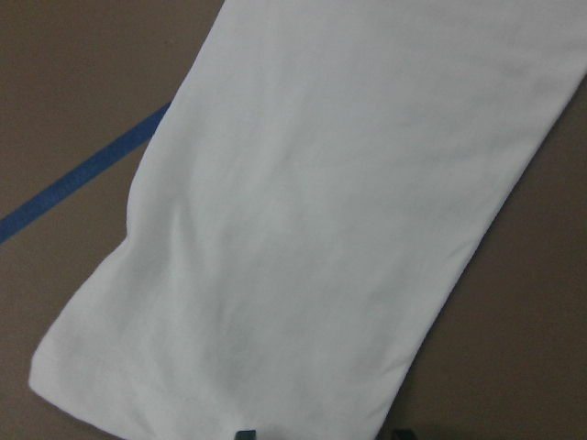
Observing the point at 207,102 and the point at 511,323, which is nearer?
the point at 511,323

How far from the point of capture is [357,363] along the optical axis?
0.516 feet

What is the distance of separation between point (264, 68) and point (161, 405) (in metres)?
0.148

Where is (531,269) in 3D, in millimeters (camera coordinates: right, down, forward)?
(91, 18, 163)

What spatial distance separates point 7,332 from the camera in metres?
0.171

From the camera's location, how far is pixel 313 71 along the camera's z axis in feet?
0.631

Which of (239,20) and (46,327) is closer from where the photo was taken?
(46,327)

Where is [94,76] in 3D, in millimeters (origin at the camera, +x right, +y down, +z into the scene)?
(-94, -69, 201)

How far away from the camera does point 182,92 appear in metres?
0.195

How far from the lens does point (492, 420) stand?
150 millimetres

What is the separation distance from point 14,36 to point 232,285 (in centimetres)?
17.0

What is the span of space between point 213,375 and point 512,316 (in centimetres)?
11.4

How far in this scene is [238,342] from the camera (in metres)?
0.163

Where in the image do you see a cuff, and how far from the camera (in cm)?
(110, 394), 16.1 cm

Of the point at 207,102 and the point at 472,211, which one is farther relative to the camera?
the point at 207,102

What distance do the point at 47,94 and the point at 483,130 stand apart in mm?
198

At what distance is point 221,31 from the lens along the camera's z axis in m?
0.202

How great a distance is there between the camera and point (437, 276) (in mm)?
164
